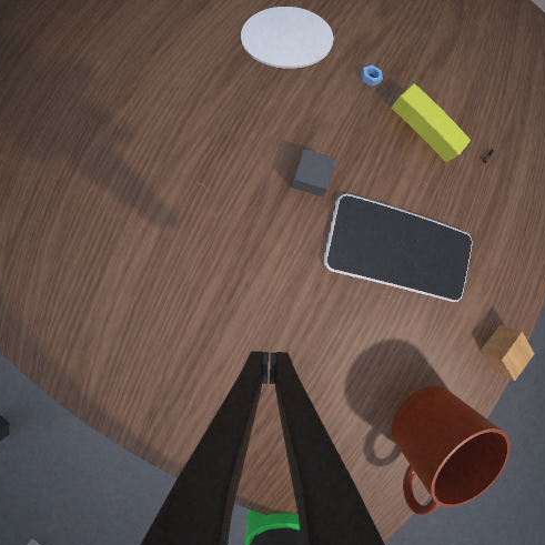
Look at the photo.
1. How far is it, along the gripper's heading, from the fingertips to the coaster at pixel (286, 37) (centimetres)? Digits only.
14.1
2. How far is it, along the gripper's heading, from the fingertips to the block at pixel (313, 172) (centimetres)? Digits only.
10.8
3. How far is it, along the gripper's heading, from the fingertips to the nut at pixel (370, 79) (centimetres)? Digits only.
13.2
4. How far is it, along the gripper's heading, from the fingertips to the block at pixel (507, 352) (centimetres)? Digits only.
9.0
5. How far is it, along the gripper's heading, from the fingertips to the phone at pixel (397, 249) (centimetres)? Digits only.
12.5
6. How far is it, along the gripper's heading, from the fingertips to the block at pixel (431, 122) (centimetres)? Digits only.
11.1
